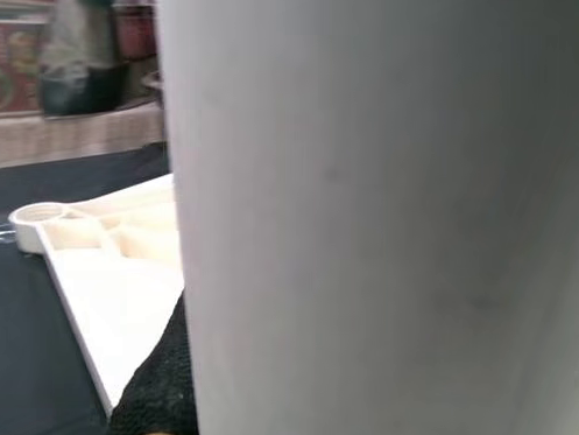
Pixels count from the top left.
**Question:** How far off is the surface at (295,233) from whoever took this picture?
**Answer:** 51 millimetres

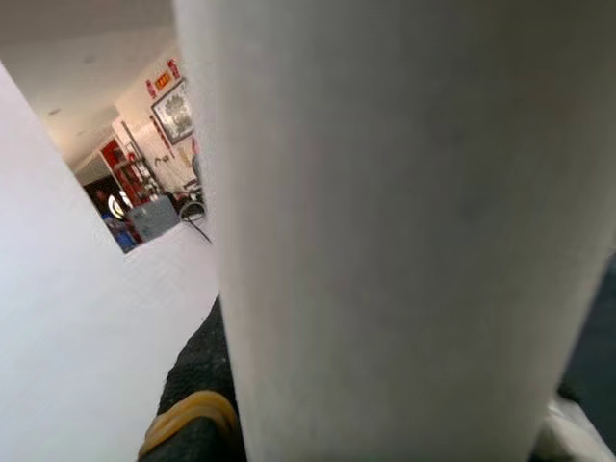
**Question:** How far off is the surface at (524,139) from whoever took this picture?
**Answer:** 42 millimetres

